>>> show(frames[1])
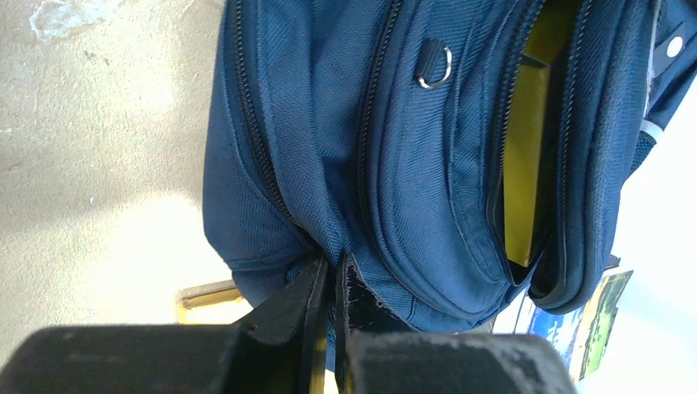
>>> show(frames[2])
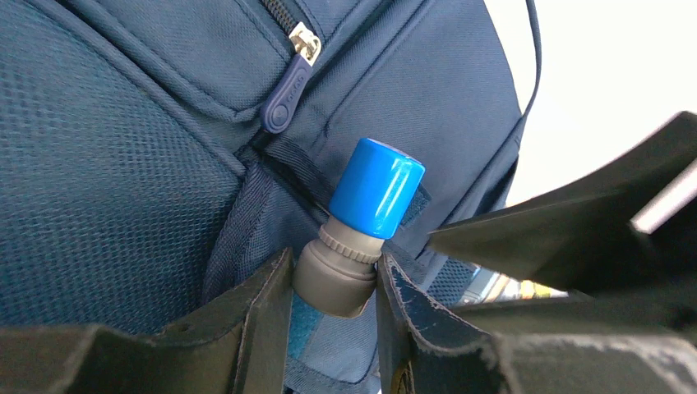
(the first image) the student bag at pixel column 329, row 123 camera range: 131 mm
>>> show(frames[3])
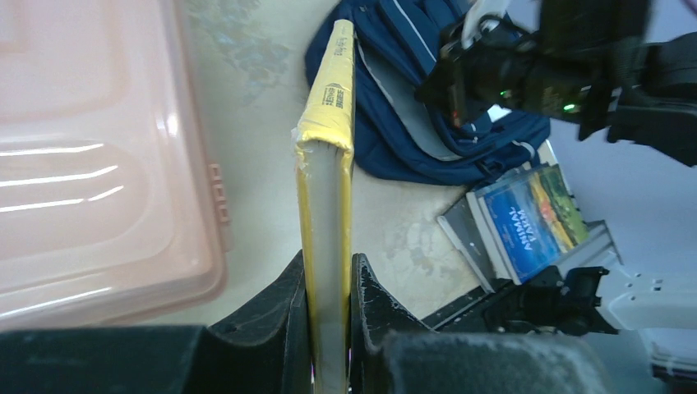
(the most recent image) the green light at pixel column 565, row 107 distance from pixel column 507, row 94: 50 mm
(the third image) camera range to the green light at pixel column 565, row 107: 282 mm
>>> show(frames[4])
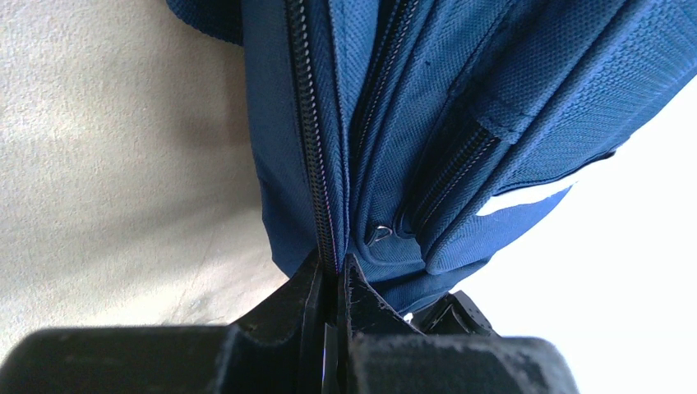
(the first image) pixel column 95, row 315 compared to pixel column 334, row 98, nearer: pixel column 334, row 98
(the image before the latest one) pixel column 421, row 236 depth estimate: 546 mm
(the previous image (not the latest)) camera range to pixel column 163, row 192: 215 mm
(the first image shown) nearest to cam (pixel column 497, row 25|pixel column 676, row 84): pixel column 497, row 25
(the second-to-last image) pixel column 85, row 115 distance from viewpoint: 207 mm
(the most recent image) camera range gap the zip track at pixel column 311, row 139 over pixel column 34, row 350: 59 mm
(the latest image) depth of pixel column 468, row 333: 397 mm
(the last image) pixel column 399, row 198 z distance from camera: 137 mm
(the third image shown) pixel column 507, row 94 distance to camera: 315 mm
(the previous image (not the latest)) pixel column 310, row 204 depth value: 84 mm
